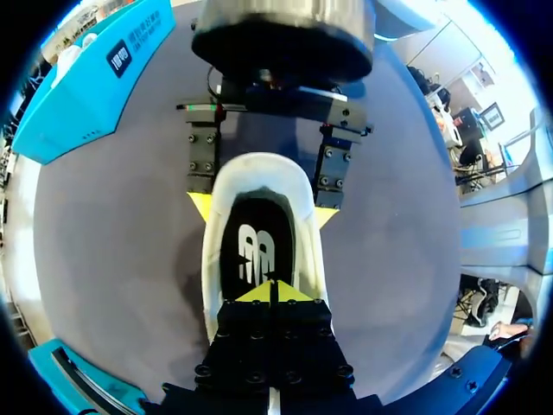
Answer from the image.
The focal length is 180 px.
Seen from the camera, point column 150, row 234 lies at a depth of 16.7 cm.
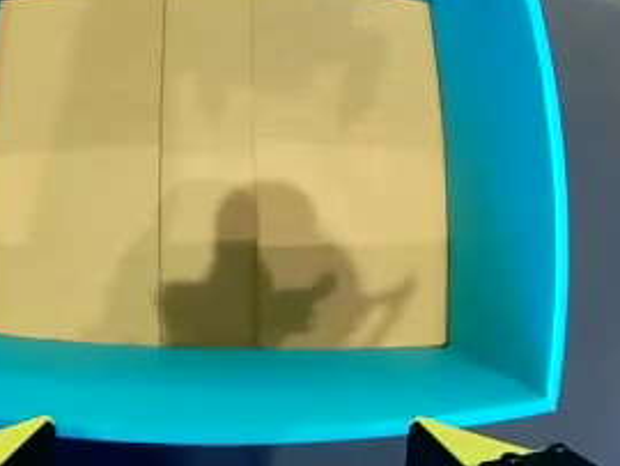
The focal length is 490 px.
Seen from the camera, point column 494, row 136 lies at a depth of 28.7 cm.
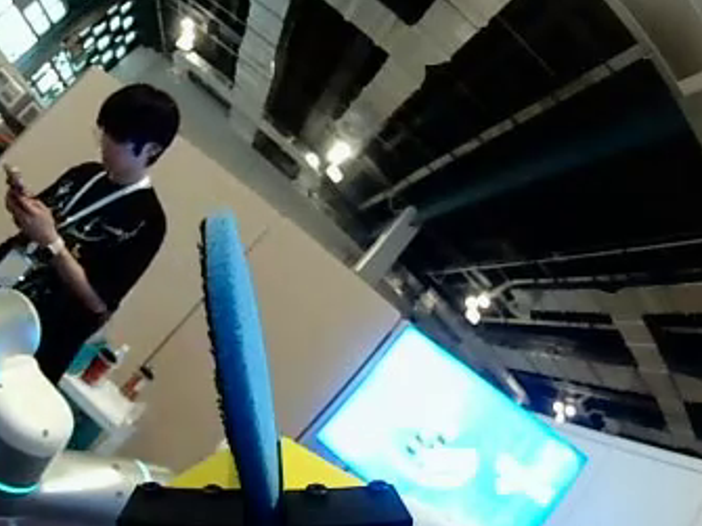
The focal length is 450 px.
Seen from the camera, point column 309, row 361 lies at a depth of 205.8 cm.
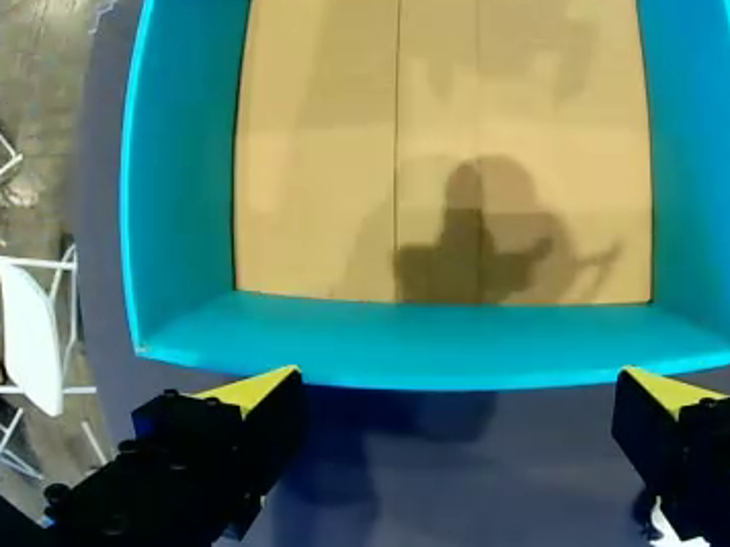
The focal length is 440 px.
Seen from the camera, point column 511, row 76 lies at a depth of 30.2 cm.
